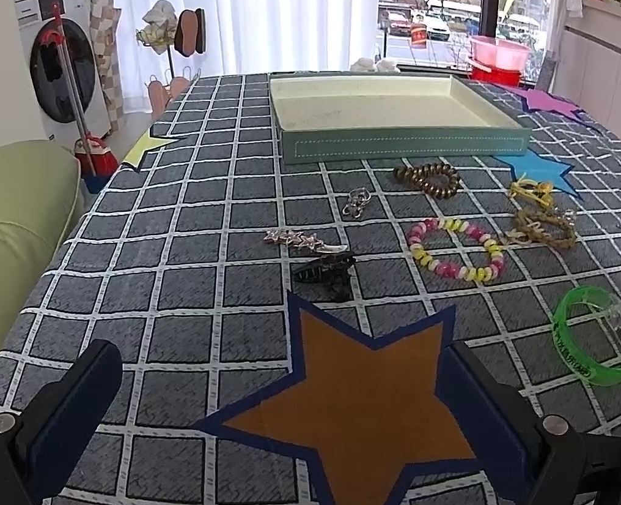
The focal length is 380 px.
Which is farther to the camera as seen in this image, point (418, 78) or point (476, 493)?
point (418, 78)

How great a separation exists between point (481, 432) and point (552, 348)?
0.159 m

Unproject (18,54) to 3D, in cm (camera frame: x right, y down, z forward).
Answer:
(-80.2, -54.7, 70.2)

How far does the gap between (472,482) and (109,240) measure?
0.298 m

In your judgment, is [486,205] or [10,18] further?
[10,18]

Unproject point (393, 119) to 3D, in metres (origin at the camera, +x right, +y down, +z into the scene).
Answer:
(0.105, -0.164, 0.442)

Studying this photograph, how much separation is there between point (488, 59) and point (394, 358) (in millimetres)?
2085

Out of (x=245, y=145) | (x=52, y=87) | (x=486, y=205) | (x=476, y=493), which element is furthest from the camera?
(x=52, y=87)

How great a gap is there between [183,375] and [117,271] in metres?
0.105

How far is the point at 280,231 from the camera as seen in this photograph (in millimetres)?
274

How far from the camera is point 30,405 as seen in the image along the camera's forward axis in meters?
0.064

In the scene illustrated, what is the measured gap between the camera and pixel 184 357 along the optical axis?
19.6cm

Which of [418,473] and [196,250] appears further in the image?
[196,250]

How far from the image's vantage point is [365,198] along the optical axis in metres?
0.308

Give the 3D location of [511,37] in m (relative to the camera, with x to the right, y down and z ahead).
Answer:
(1.312, -1.320, 1.856)

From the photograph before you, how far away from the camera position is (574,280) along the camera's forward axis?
0.238 meters

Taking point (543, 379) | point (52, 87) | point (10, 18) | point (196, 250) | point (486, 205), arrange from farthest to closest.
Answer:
point (52, 87) → point (10, 18) → point (486, 205) → point (196, 250) → point (543, 379)

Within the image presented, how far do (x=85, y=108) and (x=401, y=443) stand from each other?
1.903 meters

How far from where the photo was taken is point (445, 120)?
0.450m

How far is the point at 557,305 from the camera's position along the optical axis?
22.1cm

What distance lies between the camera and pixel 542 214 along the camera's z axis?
0.952 ft

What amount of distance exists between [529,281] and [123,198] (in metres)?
0.349

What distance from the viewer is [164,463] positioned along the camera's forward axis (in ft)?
0.488
